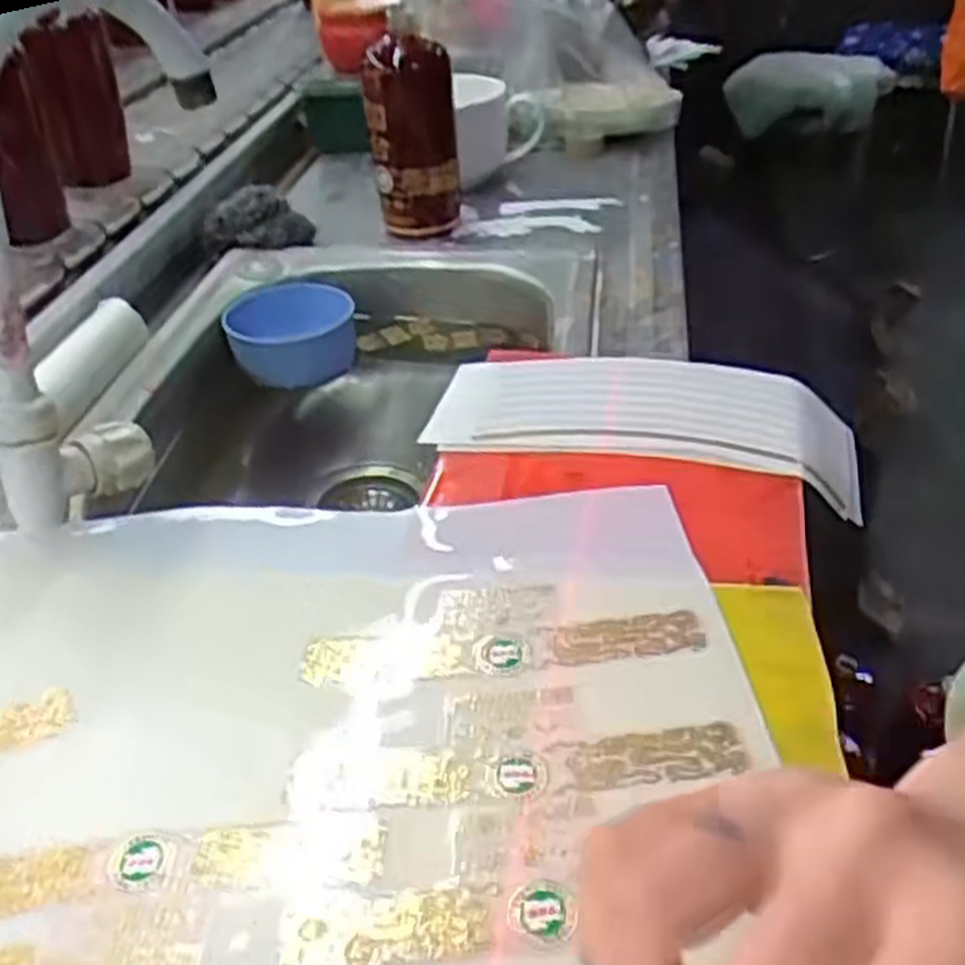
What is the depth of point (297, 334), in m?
0.78
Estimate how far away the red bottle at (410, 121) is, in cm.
84.5
